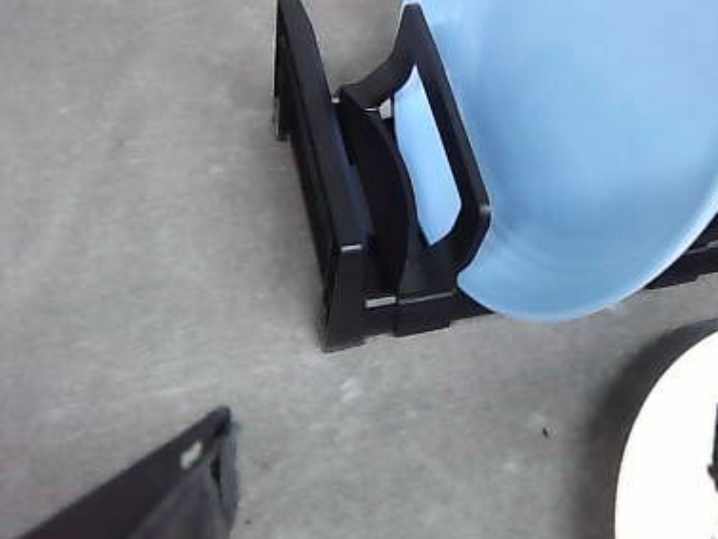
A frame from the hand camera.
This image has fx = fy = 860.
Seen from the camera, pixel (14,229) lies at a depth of 0.37 m.
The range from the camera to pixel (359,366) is 0.36 m.
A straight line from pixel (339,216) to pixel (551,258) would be 0.09 m long.
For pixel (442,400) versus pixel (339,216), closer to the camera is pixel (339,216).
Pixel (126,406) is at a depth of 0.34 m.
